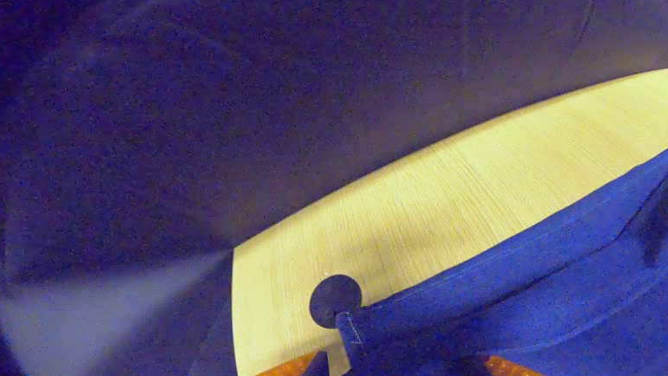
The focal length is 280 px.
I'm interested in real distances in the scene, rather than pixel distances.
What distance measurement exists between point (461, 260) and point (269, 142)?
7.31 inches

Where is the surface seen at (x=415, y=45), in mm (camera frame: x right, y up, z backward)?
(46, 109, -156)

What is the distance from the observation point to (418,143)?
10.48 inches

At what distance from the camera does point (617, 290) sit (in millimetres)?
112

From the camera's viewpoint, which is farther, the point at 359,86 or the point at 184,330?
the point at 184,330

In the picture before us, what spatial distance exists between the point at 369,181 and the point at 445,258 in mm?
134

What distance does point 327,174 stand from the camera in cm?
26.9

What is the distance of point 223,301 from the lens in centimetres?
31.9

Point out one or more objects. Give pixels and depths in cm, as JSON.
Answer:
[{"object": "wooden table", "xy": [448, 193], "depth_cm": 25.5}, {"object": "round black grommet", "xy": [336, 300], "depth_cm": 23.6}]

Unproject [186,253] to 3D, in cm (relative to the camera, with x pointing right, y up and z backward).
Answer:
(-17.2, -7.4, -27.9)

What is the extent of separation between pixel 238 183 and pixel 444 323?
8.18 inches

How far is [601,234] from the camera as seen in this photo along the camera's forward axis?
0.487 ft

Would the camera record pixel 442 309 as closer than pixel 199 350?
Yes

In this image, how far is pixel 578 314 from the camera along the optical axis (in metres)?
0.119

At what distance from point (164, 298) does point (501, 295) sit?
1.176 feet

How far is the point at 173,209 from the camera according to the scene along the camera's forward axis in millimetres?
217

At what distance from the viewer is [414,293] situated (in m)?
0.194
